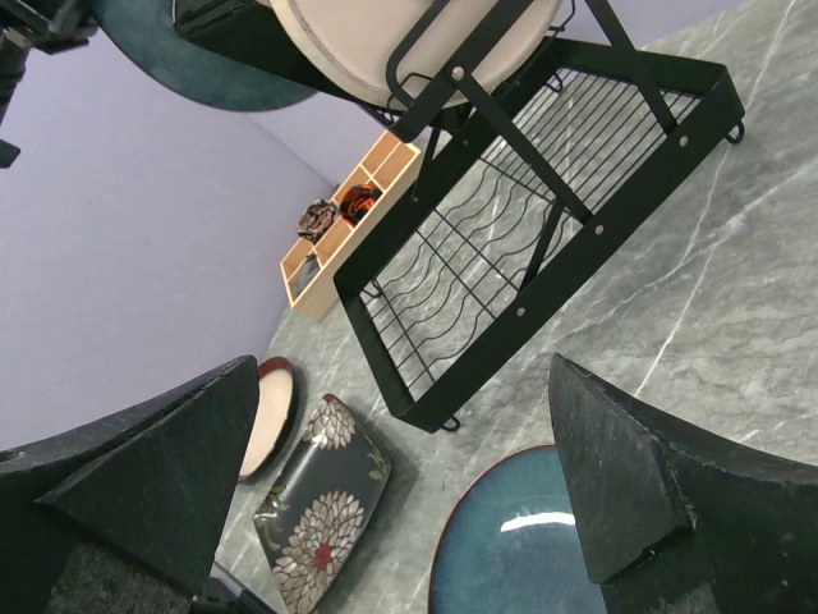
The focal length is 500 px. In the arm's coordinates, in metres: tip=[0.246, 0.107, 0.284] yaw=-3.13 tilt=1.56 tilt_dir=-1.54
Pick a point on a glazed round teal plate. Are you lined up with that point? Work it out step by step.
Glazed round teal plate: at (509, 555)
Going straight down, the gripper lands at: (730, 542)
Error right in the picture ≈ -0.151 m
Error up in the picture ≈ 0.011 m, after correcting for the viewing angle (in raw pixels, the point is below the landing spot)
Picture right, in the arm's axes = (cos(yaw), sin(yaw)) = (cos(-3.13), sin(-3.13)) = (-1.000, -0.012)
Picture up, in the arm's axes = (-sin(yaw), cos(yaw)) = (0.012, -1.000)
Move = error right × picture right + error up × picture up = -0.151 × (-1.000, -0.012) + 0.011 × (0.012, -1.000) = (0.151, -0.009) m
New position = tip + move = (0.246, 0.107) + (0.151, -0.009) = (0.397, 0.098) m
Distance to move = √(0.151² + (-0.009)²) = 0.151 m
Lined up (within 0.02 m)? 0.151 ≥ 0.02, so no
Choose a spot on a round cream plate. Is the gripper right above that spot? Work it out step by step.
Round cream plate: at (348, 37)
Going straight down, the gripper lands at: (730, 542)
Error right in the picture ≈ -0.032 m
Error up in the picture ≈ 0.232 m
Picture right, in the arm's axes = (cos(yaw), sin(yaw)) = (cos(-3.13), sin(-3.13)) = (-1.000, -0.012)
Picture up, in the arm's axes = (-sin(yaw), cos(yaw)) = (0.012, -1.000)
Move = error right × picture right + error up × picture up = -0.032 × (-1.000, -0.012) + 0.232 × (0.012, -1.000) = (0.035, -0.232) m
New position = tip + move = (0.246, 0.107) + (0.035, -0.232) = (0.281, -0.125) m
Distance to move = √(0.035² + (-0.232)²) = 0.235 m
Lined up (within 0.02 m)? 0.235 ≥ 0.02, so no
